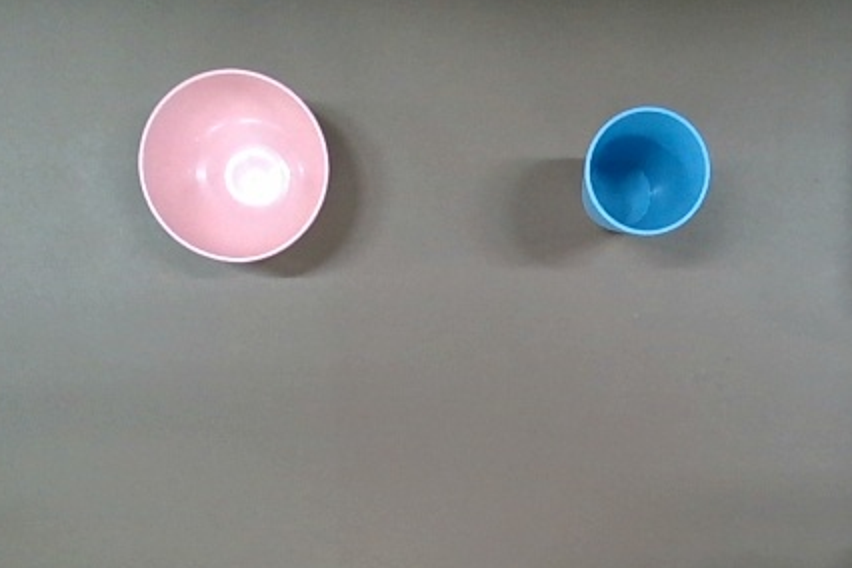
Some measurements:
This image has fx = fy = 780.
The true width of the pink bowl at pixel <235, 165> is 0.132 m.
